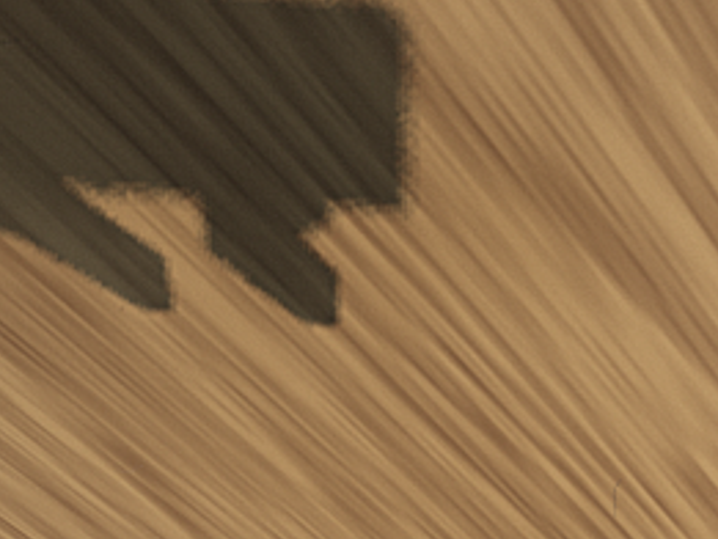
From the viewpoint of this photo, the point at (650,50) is 120mm away.
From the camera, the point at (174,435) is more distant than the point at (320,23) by 43mm.
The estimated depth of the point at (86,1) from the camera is 128mm.
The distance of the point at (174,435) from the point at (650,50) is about 98mm.
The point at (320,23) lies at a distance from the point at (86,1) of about 29mm.
